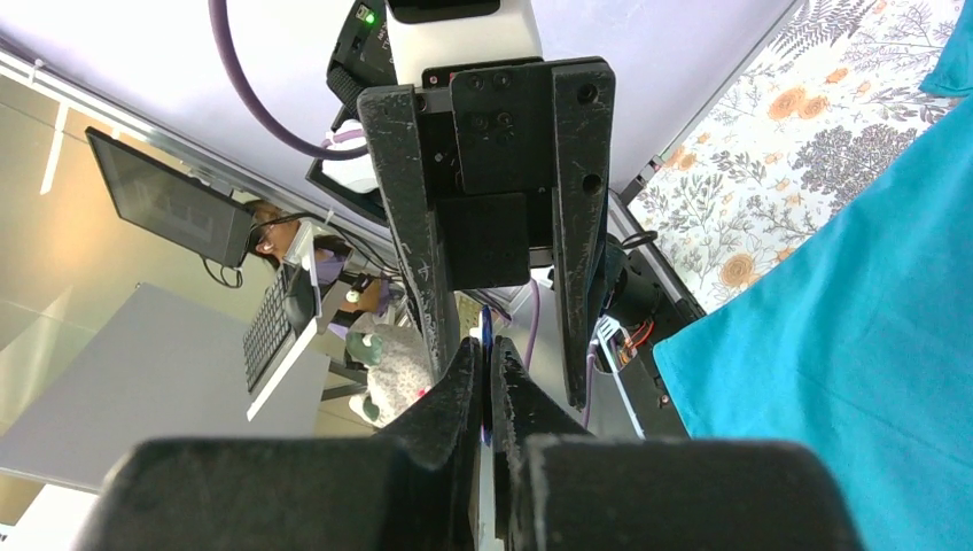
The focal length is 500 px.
Projected onto the approach axis, the distance from the fingertips to the cloth located at (825, 364) comes to 0.13 m.
Seen from the wrist camera, the cloth located at (825, 364) is offset from the fingertips by 0.28 m to the right.
